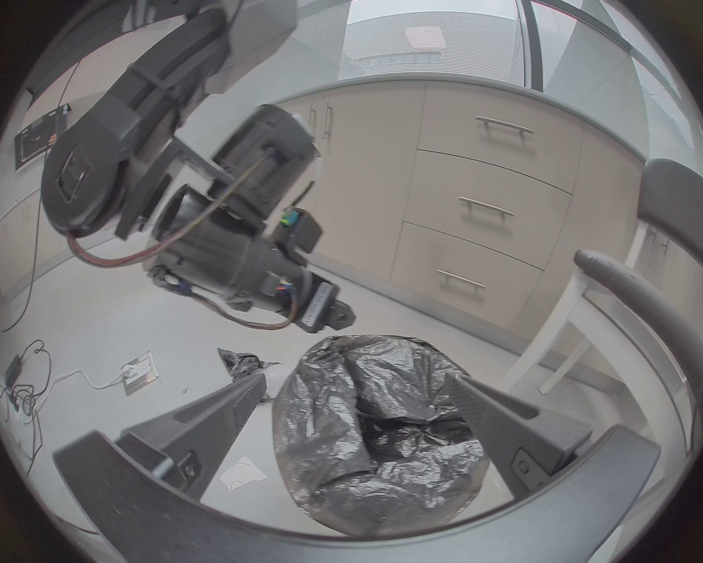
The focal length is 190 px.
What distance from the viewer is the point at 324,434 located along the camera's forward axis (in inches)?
5.26

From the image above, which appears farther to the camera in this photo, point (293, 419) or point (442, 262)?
point (442, 262)

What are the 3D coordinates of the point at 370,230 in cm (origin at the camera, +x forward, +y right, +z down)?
(65.6, 6.9, -18.4)

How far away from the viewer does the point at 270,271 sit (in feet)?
0.446

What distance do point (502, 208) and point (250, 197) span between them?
575 mm

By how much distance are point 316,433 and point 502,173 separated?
2.076 feet

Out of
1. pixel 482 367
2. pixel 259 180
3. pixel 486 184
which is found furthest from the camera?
pixel 482 367

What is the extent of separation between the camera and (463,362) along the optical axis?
1.723 ft

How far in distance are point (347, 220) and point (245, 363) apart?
0.568 metres

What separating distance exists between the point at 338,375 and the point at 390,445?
113 millimetres

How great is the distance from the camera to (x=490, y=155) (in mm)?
365

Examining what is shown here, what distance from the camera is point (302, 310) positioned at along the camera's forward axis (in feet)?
0.558

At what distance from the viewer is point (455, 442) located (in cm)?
14.6

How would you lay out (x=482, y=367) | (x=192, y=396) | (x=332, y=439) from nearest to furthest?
(x=332, y=439), (x=192, y=396), (x=482, y=367)

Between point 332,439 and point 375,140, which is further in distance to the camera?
point 375,140

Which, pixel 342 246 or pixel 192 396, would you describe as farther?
pixel 342 246

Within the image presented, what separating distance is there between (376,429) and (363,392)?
0.193ft

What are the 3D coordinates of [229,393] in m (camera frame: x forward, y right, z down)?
(0.061, -0.049, 0.045)

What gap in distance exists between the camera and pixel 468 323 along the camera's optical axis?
0.636 m

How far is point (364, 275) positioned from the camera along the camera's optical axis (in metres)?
0.817

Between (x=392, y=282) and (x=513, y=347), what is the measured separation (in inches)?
21.09

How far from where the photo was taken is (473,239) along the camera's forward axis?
483 mm

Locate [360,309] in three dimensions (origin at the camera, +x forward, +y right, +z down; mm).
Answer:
(708, 36, 103)
